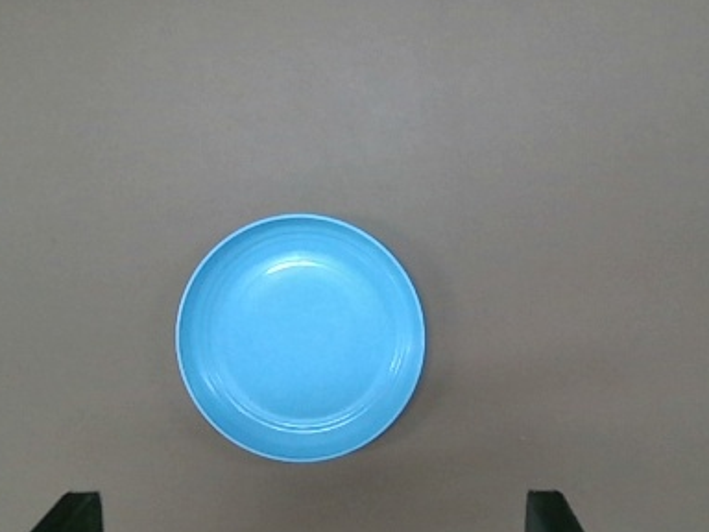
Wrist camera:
forward distance from the fingertips along the approach axis to the blue plate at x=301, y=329 - 417 mm
gripper lateral delta to the blue plate - left by 39 mm
